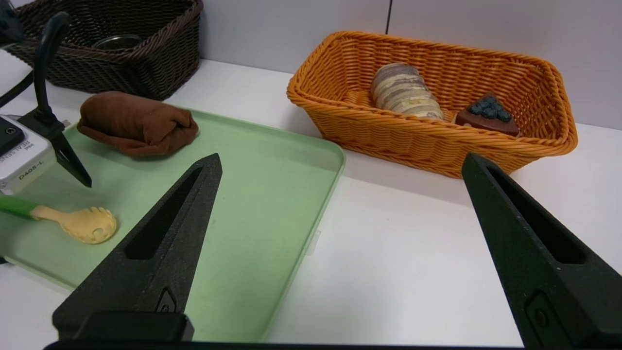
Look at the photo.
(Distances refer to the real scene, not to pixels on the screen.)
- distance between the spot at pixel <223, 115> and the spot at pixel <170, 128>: 10.7 cm
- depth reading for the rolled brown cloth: 37.2 cm
